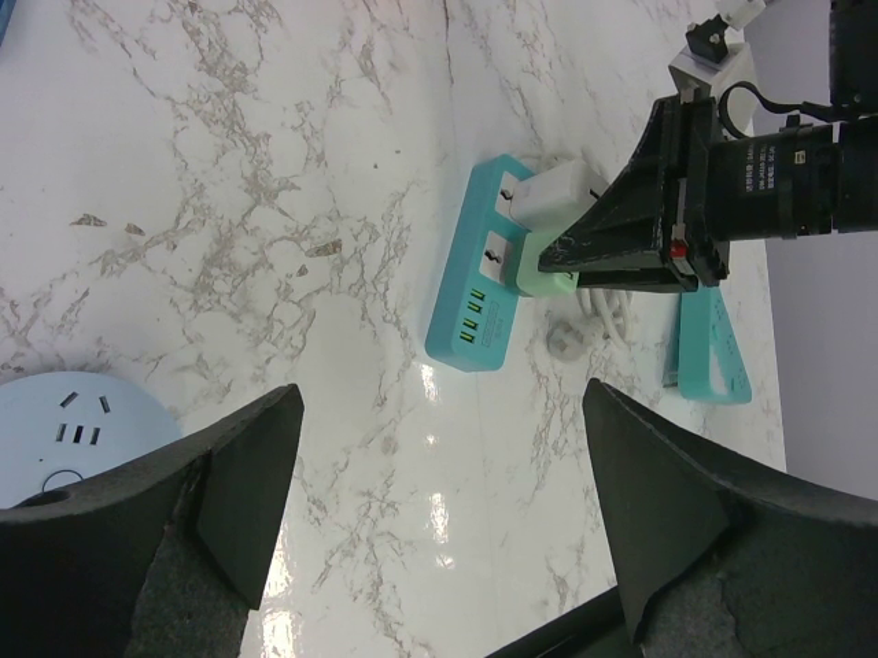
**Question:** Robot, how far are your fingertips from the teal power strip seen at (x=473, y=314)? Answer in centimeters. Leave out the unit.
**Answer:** 22.1

